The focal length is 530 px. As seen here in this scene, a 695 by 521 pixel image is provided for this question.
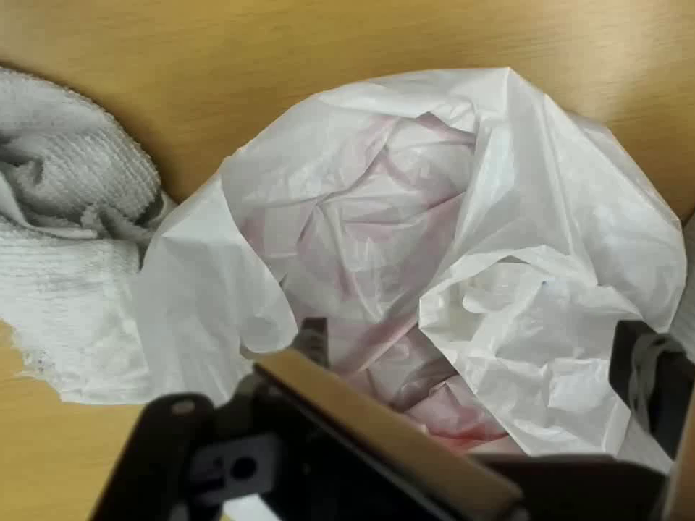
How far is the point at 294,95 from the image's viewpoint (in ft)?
1.103

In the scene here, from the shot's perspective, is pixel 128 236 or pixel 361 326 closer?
pixel 128 236

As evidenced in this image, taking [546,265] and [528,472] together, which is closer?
[528,472]

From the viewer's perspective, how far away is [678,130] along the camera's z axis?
0.347 m

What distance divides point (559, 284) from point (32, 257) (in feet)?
1.017

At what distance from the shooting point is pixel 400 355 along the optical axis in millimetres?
414

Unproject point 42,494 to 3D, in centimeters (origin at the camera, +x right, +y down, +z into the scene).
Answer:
(-27.1, 20.9, 48.6)

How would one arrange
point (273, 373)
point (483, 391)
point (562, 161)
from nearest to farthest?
point (273, 373), point (562, 161), point (483, 391)

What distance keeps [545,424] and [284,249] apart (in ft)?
0.675

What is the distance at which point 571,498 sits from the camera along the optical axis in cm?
8.3

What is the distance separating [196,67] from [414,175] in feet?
0.501

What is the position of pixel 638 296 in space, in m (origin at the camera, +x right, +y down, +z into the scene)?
(0.186, 0.023, 0.331)

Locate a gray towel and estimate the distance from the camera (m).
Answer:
(51, 181), 0.316 m

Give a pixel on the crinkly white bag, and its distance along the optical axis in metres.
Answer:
(405,232), 0.375 metres

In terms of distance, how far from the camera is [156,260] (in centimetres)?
28.3

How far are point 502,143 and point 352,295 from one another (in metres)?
0.153

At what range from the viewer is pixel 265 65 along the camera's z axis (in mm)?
328

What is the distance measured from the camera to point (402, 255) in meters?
0.383

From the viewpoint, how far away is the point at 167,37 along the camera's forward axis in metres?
0.322
